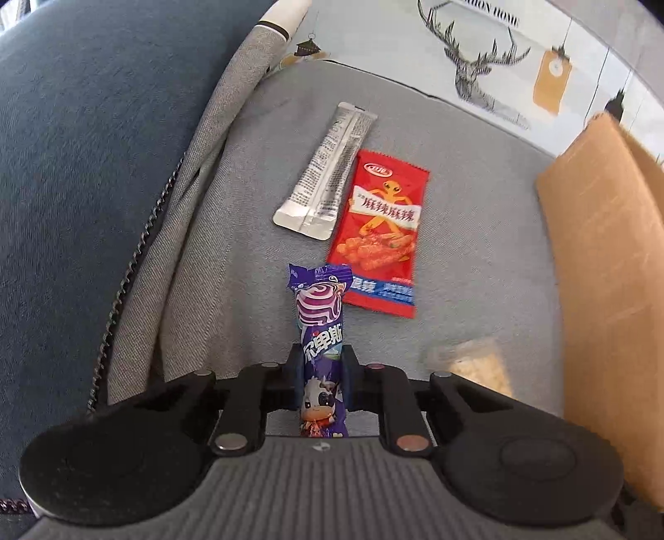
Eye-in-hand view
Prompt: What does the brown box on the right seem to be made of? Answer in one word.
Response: Cardboard

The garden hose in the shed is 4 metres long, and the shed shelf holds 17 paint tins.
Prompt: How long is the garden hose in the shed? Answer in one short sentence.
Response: The garden hose is 4 metres long.

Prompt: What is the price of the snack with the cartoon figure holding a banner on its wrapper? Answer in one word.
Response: Unknown

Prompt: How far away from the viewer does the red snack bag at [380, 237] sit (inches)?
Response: 8.3 inches

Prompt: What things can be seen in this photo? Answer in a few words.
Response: Snack packets, brown box, blue cushion, grey fabric, black gripper

